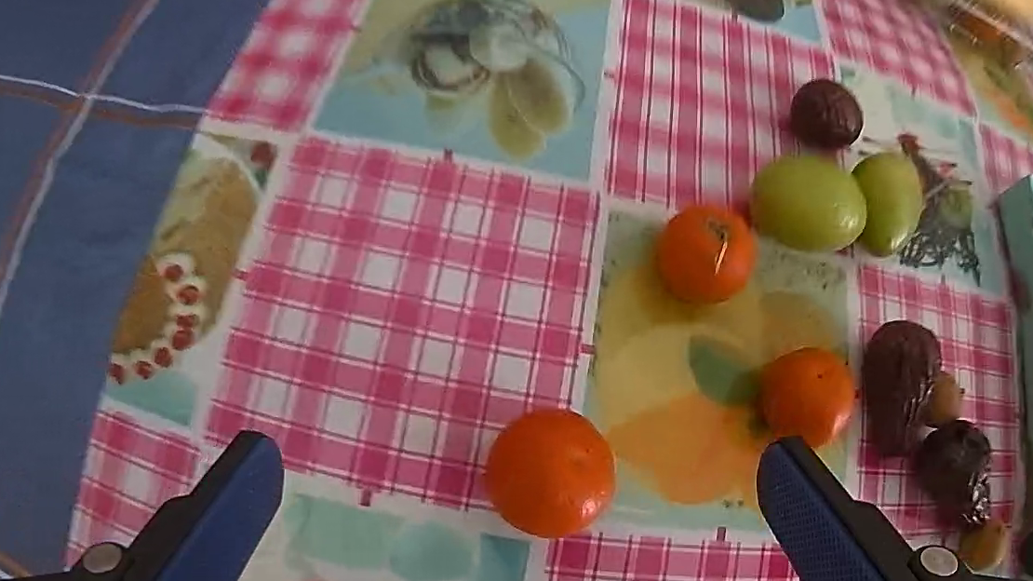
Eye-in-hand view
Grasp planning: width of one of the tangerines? Around 0.039m
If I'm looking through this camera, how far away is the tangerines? Around 0.153m
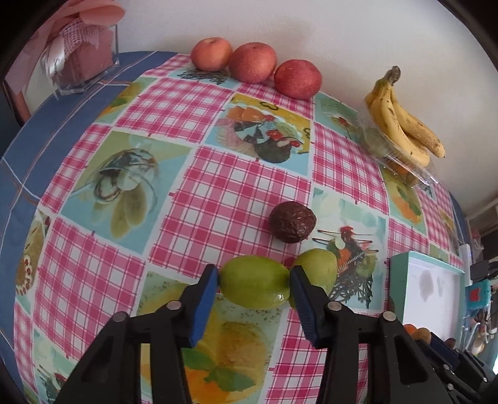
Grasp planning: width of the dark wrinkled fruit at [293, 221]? Around 0.038m
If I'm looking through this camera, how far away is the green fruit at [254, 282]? Around 0.118m
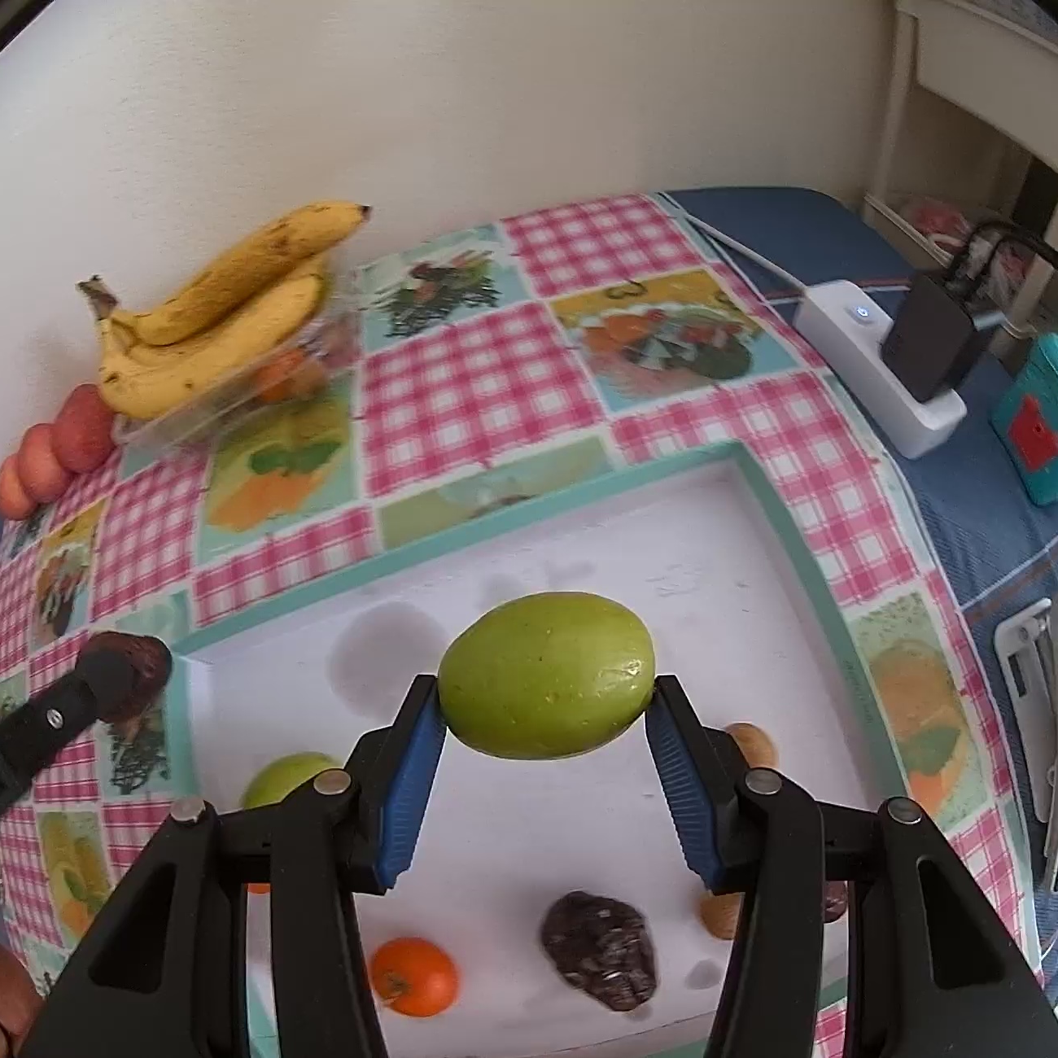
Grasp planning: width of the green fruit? Around 0.050m
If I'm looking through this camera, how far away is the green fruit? Around 0.103m
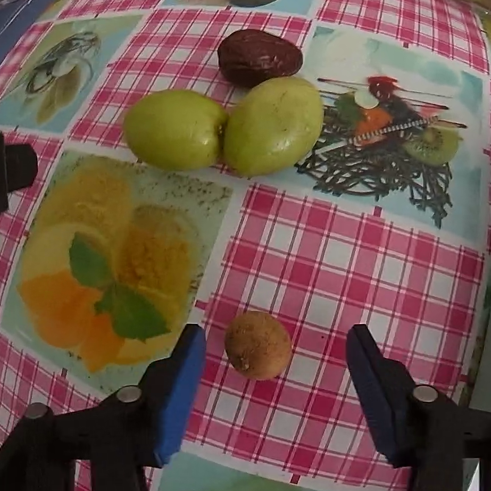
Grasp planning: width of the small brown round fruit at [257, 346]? Around 0.027m
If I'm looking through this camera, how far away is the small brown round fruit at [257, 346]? Around 0.115m
